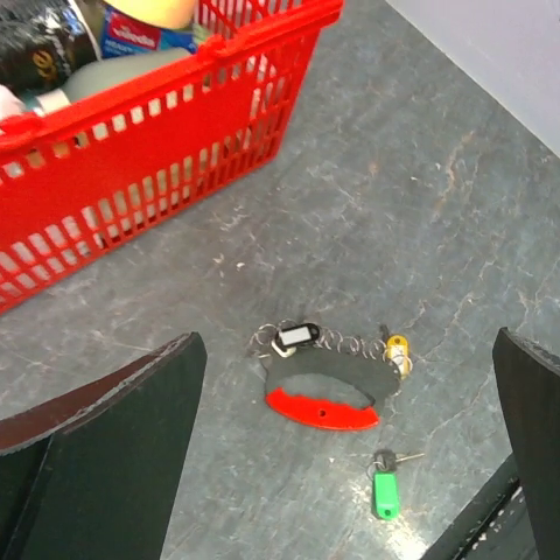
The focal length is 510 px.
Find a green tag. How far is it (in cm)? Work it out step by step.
Position in the image: (383, 483)
Edge pixels: (386, 473), (386, 519)
Span in the image = 519 − 473 = 46 px
True span ≈ 4.2 cm
Depth = focal length × true span ÷ span in the image = 510 × 4.2 ÷ 46 = 46.6 cm
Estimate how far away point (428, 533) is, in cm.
48.9
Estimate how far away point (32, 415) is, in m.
0.086
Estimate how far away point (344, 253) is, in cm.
60.8
